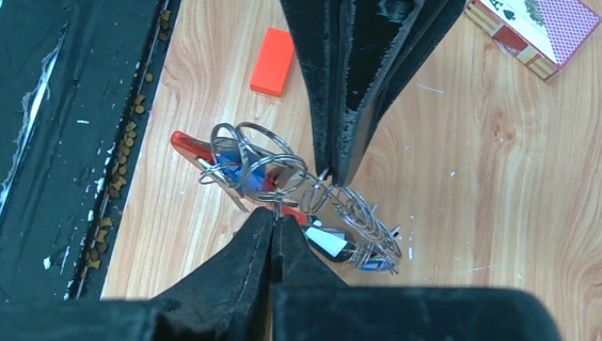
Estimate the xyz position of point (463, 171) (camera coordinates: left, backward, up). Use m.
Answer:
(-0.126, -0.357, -0.001)

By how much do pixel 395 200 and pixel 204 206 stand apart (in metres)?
0.142

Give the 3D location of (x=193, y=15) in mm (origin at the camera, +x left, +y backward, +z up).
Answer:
(87, -368, 125)

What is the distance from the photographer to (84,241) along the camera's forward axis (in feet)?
1.059

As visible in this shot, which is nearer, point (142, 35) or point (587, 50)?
point (142, 35)

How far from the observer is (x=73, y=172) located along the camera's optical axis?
33.2 centimetres

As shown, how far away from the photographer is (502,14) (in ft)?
1.202

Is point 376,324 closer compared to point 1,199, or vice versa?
point 376,324

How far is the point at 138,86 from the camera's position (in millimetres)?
352

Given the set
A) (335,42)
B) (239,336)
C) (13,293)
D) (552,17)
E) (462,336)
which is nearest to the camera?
(462,336)

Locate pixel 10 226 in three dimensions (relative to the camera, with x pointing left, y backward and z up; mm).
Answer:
(206, -318, -39)

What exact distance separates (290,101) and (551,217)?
220 mm

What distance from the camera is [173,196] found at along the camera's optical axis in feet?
1.096

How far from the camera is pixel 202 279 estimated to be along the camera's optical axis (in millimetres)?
91

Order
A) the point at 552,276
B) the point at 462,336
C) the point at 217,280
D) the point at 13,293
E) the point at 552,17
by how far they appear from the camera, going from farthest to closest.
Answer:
the point at 552,17 > the point at 552,276 > the point at 13,293 > the point at 217,280 > the point at 462,336

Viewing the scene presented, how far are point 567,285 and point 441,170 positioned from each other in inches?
4.93

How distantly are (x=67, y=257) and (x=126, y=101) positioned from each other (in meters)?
0.122

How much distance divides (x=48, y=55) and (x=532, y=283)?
403 millimetres

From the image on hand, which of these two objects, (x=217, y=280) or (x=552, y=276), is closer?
(x=217, y=280)

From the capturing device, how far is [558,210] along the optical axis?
0.356 metres

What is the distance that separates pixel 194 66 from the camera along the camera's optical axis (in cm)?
35.8

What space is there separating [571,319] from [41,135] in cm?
41.4

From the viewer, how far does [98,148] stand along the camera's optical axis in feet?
1.110
